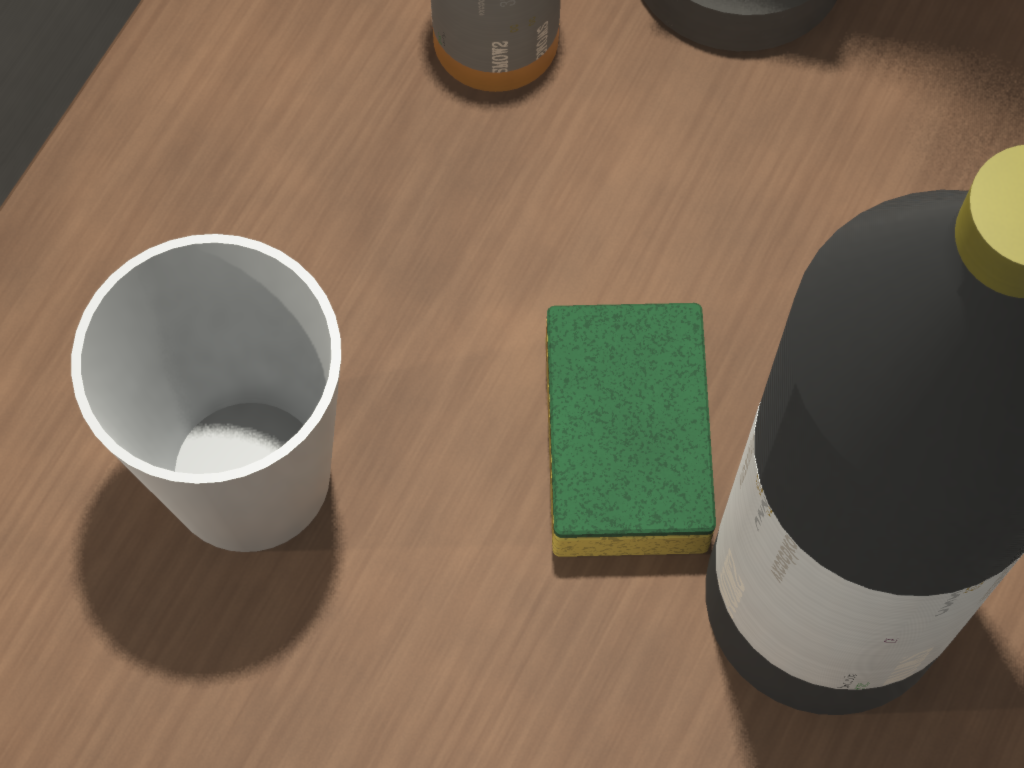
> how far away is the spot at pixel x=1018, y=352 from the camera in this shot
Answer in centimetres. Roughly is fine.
~46 centimetres
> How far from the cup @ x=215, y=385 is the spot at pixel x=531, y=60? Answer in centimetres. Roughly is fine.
~18 centimetres
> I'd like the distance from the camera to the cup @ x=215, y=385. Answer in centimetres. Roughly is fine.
~73 centimetres
